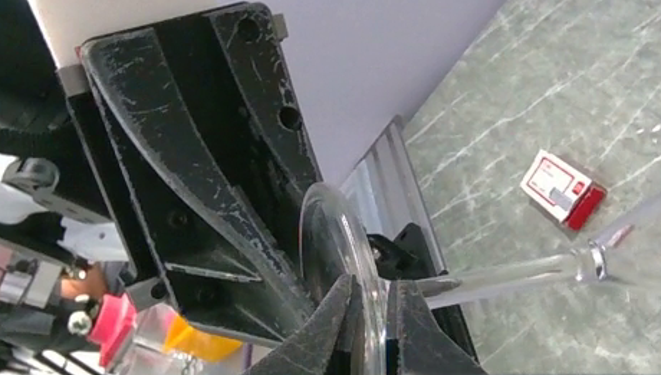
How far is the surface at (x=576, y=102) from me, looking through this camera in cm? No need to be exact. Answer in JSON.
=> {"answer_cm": 49}
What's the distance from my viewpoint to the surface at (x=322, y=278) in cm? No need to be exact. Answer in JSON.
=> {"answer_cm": 18}
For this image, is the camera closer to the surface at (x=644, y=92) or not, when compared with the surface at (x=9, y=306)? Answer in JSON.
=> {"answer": true}
